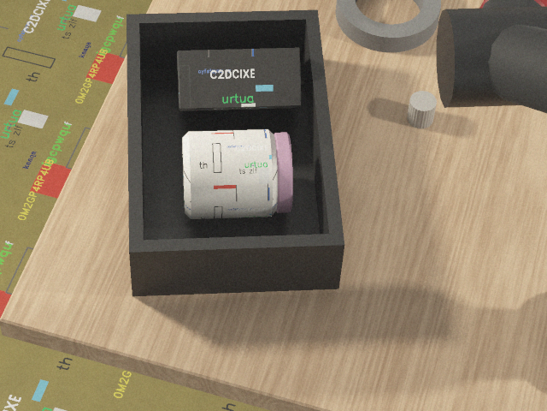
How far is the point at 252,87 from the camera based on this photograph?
1495 millimetres

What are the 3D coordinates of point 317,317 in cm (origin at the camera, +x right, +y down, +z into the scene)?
(4.2, 10.7, 142.8)

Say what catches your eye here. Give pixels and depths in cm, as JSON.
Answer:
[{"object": "cap", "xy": [421, 110], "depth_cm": 154.8}]

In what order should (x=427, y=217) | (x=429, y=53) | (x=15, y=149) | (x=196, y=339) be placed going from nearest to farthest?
(x=196, y=339) → (x=427, y=217) → (x=429, y=53) → (x=15, y=149)

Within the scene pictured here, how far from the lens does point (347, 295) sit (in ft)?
4.74

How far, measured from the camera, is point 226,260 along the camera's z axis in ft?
4.58

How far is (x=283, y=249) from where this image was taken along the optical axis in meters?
1.39

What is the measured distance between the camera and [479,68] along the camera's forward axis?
51.79 inches

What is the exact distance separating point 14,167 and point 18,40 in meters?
0.31

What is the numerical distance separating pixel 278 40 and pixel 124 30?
136.8cm

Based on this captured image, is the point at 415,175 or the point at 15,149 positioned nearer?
the point at 415,175

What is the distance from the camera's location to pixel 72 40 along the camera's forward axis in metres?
2.88

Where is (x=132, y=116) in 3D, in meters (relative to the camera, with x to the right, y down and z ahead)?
(-0.139, -0.087, 1.469)

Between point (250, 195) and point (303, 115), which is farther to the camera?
point (303, 115)

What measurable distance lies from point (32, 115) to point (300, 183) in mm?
1347

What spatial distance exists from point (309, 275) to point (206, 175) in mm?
137

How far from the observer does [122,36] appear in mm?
2894

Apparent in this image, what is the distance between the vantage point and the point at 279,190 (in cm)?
143.6
